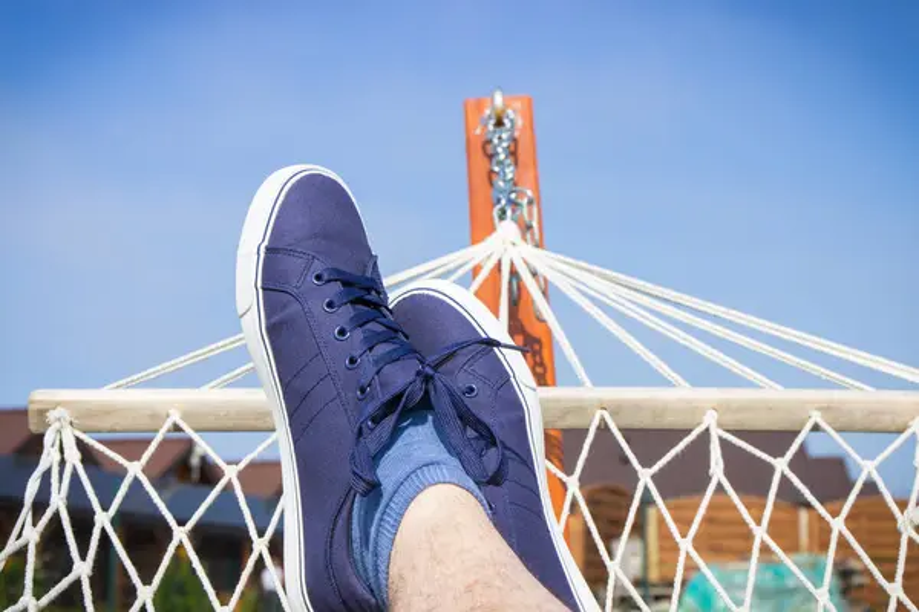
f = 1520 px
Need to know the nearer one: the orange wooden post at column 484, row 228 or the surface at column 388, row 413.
Looks like the surface at column 388, row 413.
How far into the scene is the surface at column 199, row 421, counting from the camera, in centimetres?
That's 180.3 cm.
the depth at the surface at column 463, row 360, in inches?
Approximately 71.4 in.
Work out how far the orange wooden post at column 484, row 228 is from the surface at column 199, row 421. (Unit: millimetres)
Best guess: 554 mm.
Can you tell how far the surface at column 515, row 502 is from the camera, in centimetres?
The surface at column 515, row 502 sits about 169.4 cm away.
